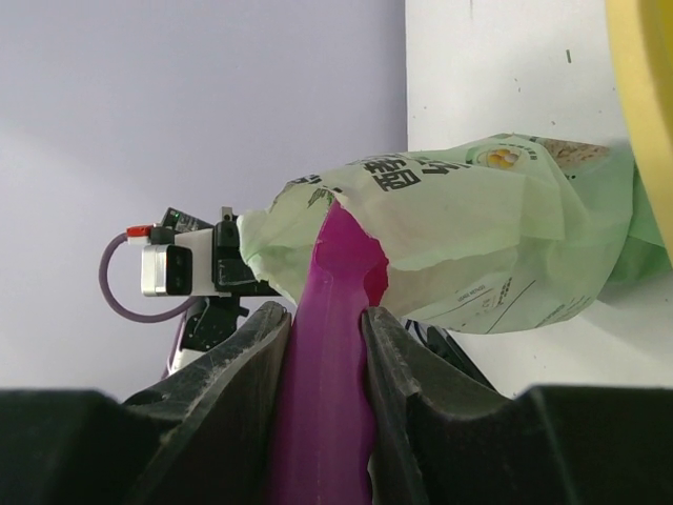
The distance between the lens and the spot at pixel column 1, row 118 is 74.9 centimeters.
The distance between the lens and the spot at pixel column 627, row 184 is 25.4 centimeters.
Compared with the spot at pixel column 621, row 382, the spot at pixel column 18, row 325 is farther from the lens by 52.4 centimeters.
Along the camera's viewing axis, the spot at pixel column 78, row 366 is 88.1 centimeters out.
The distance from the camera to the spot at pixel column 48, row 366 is 87.3 centimeters.
